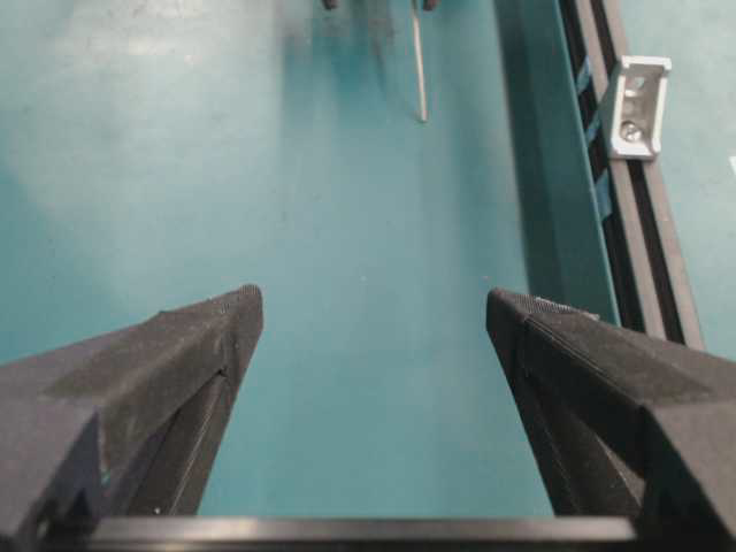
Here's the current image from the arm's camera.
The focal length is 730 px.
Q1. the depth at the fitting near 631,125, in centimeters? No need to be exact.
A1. 29 cm

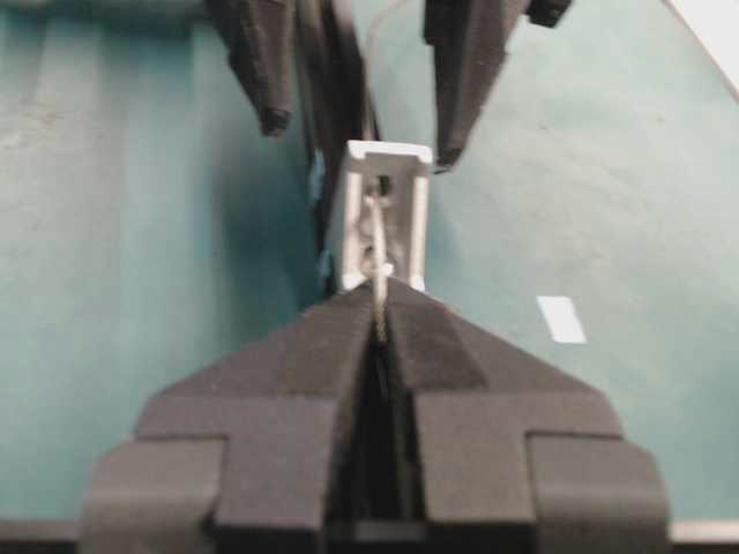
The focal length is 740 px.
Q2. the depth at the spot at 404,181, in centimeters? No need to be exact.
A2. 17 cm

